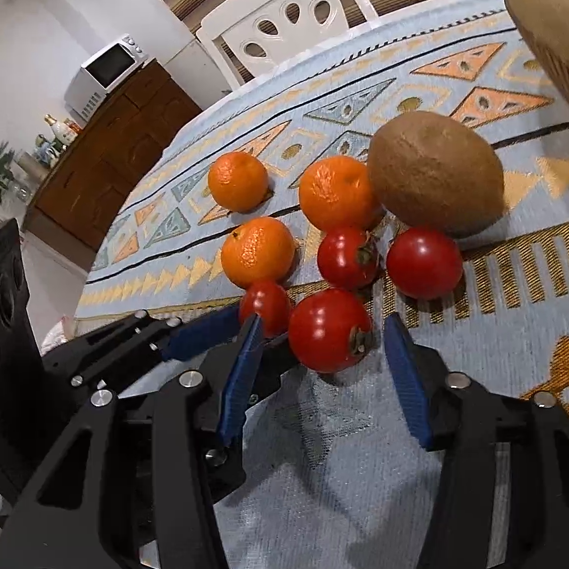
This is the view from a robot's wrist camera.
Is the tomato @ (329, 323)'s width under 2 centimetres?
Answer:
no
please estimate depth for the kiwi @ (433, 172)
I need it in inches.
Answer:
4.1 inches
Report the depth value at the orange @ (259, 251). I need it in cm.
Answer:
15.6 centimetres
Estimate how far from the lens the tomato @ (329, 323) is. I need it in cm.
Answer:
10.7 centimetres
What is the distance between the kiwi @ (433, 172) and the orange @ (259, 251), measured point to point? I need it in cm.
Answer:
9.2 centimetres
